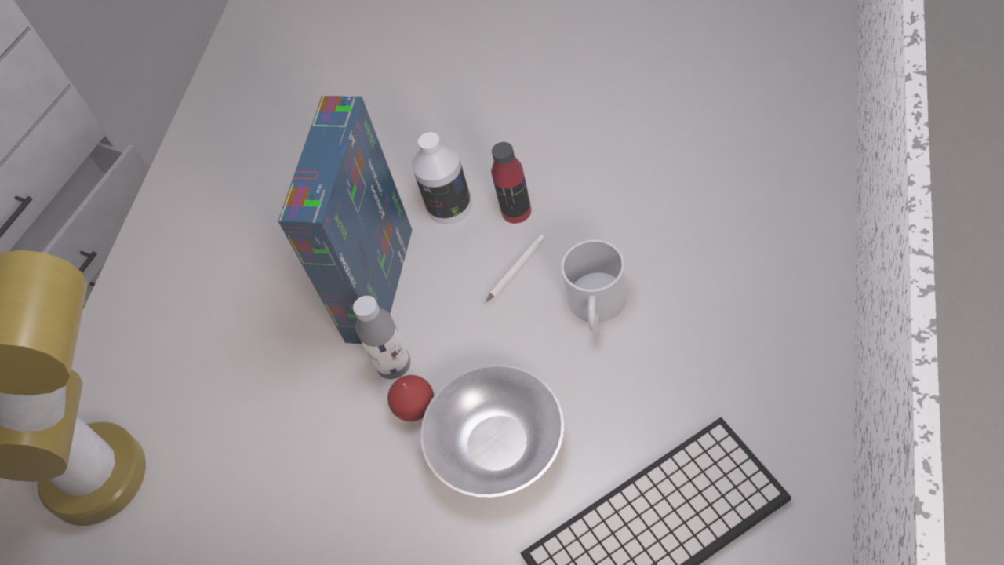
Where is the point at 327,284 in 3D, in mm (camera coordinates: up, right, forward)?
(-3, -223, 1321)

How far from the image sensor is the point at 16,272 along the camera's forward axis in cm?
105.0

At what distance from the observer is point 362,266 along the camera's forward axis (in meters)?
1.346

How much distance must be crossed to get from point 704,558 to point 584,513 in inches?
5.88

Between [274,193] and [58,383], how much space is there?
61.7cm

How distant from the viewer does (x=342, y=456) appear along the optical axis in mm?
1353

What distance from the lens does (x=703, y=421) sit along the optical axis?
51.26 inches

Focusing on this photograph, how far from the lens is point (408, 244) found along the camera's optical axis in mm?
1528

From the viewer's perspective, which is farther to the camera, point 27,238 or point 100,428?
point 27,238

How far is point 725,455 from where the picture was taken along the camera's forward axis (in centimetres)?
125.7

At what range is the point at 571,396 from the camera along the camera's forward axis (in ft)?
4.428

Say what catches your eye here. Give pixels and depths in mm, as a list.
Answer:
- box [346, 213]: 1279 mm
- pencil [515, 267]: 1467 mm

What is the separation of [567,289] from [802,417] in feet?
1.117

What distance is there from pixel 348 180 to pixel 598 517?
0.512 metres

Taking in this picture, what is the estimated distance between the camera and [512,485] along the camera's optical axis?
1.272 metres

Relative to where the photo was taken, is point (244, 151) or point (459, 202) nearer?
point (459, 202)

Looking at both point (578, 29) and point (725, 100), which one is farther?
point (578, 29)

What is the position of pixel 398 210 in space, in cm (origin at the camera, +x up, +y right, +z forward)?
(10.2, -14.8, 147.3)
